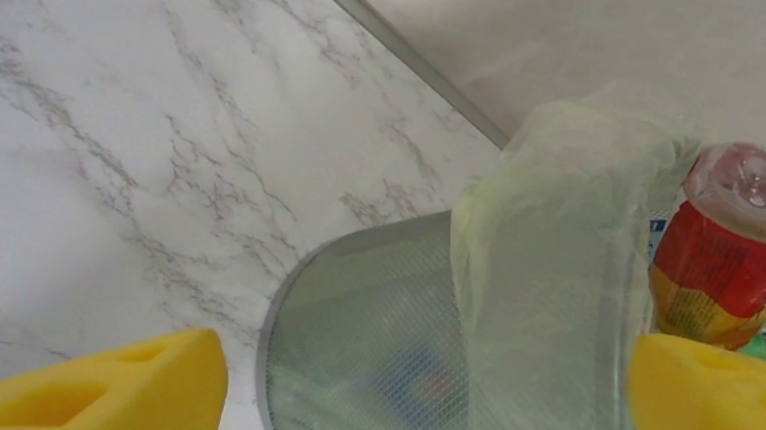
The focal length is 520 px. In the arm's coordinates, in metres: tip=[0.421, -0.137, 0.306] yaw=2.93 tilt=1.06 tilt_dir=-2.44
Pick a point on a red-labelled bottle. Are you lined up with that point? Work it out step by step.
Red-labelled bottle: at (757, 212)
Spot straight below the gripper: (41, 330)
Offset right in the picture ≈ 0.170 m
Offset up in the picture ≈ 0.052 m
Picture right, in the arm's axes = (cos(yaw), sin(yaw)) = (cos(2.93), sin(2.93)) = (-0.978, 0.210)
Picture up, in the arm's axes = (-sin(yaw), cos(yaw)) = (-0.210, -0.978)
Move = offset right · picture right + offset up · picture up = 0.170 · (-0.978, 0.210) + 0.052 · (-0.210, -0.978) = (-0.177, -0.015) m
New position = tip + move = (0.421, -0.137) + (-0.177, -0.015) = (0.244, -0.152) m
Length of the move = √((-0.177)² + (-0.015)²) = 0.178 m
Lined up (within 0.02 m)? 0.178 ≥ 0.02, so no
